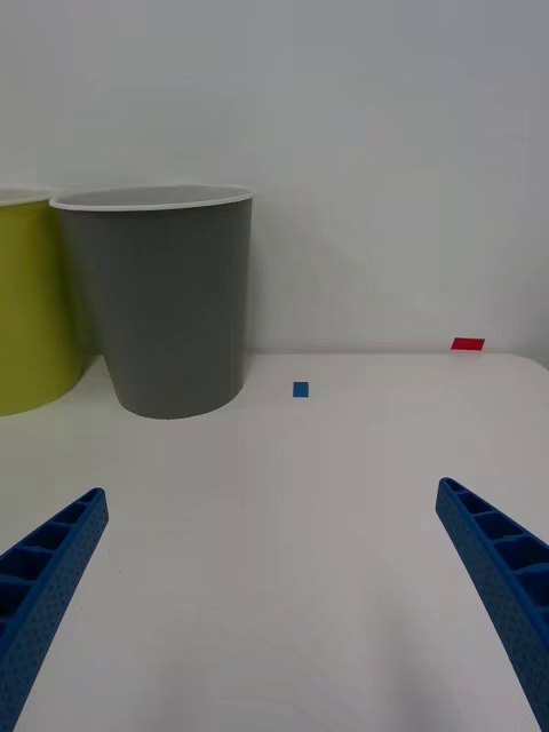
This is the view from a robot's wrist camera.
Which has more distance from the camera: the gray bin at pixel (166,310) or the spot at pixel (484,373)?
The spot at pixel (484,373).
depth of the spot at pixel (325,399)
53.1 centimetres.
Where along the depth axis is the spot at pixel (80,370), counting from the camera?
63.4 centimetres.
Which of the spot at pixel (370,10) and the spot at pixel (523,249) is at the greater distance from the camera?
The spot at pixel (523,249).
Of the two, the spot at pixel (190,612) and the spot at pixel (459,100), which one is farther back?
The spot at pixel (459,100).
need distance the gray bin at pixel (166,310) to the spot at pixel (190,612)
26.9 centimetres.
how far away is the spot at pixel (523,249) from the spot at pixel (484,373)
15.6 centimetres.
